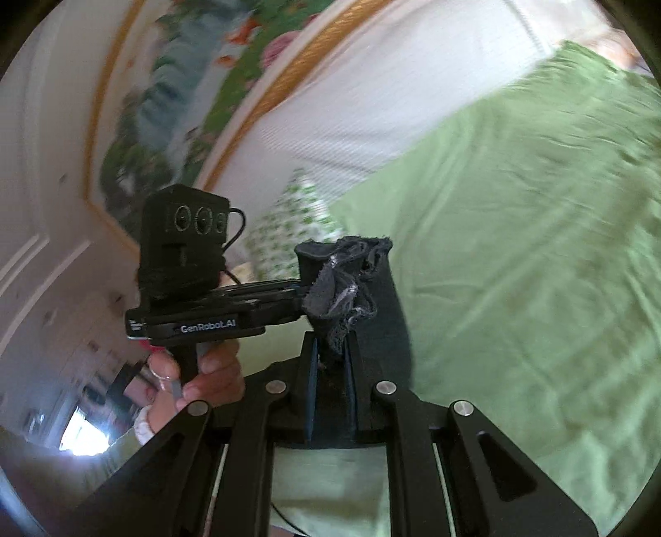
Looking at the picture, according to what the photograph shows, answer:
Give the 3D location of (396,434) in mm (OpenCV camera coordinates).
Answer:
(19, 45, 58)

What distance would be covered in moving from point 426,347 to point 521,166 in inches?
11.29

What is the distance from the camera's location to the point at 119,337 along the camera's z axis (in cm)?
206.0

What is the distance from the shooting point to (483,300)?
218 millimetres

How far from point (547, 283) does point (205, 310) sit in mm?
259

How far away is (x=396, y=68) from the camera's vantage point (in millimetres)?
454

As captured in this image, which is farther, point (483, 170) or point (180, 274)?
point (483, 170)

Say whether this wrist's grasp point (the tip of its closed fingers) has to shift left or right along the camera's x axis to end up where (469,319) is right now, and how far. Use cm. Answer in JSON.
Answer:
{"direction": "right", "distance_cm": 13.7}

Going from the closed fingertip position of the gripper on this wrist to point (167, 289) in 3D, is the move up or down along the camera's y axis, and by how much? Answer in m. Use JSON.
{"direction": "up", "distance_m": 0.025}

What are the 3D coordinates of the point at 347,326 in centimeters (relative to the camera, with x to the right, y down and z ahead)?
(0.9, 2.5, 11.5)

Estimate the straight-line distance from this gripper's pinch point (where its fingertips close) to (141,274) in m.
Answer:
0.133

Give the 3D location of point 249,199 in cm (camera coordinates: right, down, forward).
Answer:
(-24.2, -22.3, 73.4)

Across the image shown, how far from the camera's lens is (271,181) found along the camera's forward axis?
0.684 metres

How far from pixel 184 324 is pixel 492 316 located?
244mm

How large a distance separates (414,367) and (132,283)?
215.0 centimetres

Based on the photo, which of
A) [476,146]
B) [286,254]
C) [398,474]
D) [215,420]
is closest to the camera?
[398,474]

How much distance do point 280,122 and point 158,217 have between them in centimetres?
59.7

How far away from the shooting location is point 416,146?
1.766ft

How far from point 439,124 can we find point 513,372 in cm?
57.0

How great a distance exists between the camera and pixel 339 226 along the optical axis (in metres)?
0.649

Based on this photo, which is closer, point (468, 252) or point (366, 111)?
point (468, 252)

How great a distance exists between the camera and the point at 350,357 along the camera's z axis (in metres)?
0.098

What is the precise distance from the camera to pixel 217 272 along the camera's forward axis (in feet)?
0.596

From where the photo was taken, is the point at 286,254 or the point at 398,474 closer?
the point at 398,474

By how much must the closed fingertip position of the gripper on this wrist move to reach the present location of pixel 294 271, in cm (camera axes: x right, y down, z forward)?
(-9.7, -4.0, 59.2)

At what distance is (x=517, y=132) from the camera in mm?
296

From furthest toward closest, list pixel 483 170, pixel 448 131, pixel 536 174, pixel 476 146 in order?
pixel 448 131, pixel 476 146, pixel 483 170, pixel 536 174
